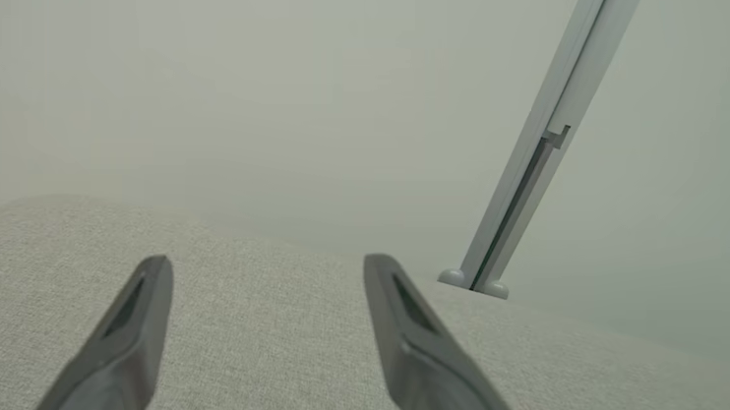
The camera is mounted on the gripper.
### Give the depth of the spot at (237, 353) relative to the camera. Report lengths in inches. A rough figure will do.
I'd say 12 in.

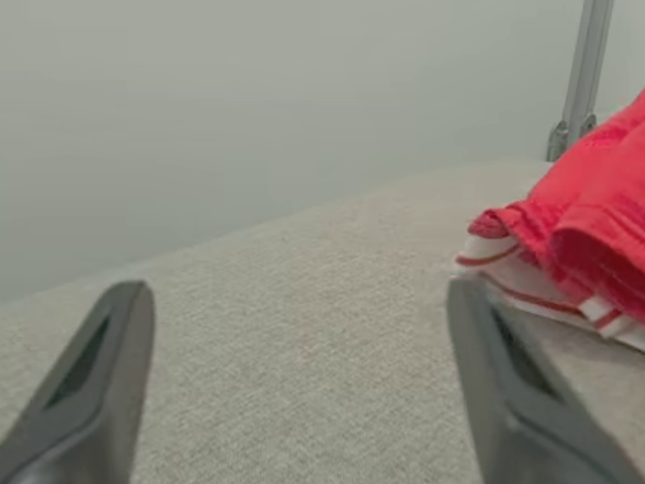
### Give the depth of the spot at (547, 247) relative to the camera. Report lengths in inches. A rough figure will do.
I'd say 11 in.

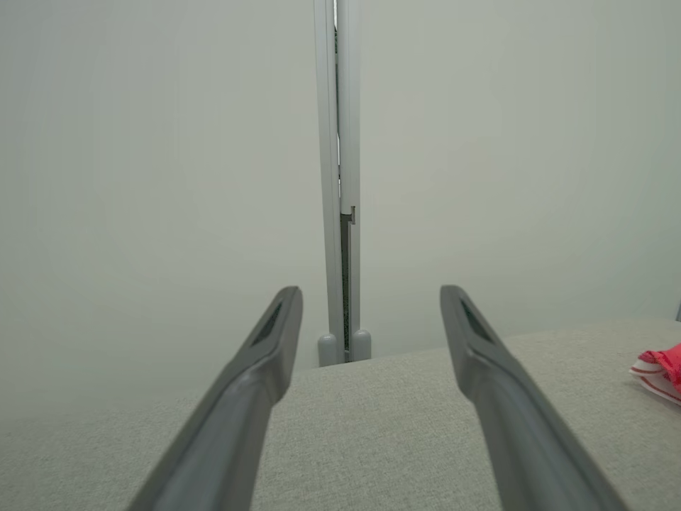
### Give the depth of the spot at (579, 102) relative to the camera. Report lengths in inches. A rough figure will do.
I'd say 27 in.

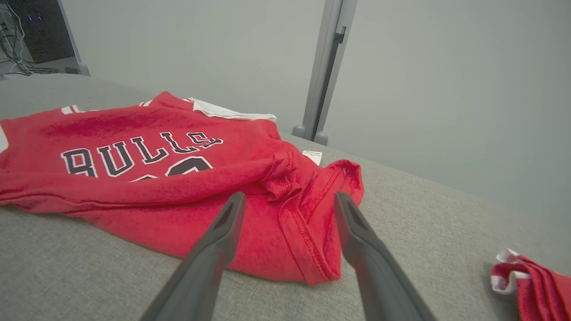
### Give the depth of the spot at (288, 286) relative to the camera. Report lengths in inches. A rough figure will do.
I'd say 6 in.

